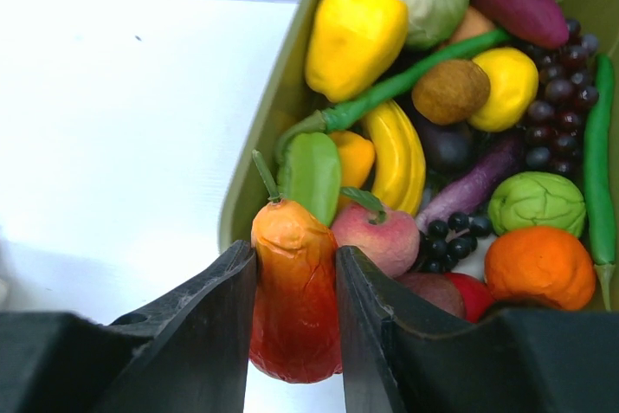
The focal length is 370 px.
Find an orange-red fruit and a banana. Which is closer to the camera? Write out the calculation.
Orange-red fruit: pixel (293, 301), depth ≈ 13.9 cm
Banana: pixel (394, 158), depth ≈ 32.7 cm
Depths: 13.9 < 32.7
Answer: orange-red fruit
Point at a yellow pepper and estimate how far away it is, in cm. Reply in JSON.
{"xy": [355, 41], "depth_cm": 27.8}
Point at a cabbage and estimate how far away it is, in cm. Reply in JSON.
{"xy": [535, 201], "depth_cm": 28.7}
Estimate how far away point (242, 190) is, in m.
0.246
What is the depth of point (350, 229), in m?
0.276
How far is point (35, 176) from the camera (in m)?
0.441
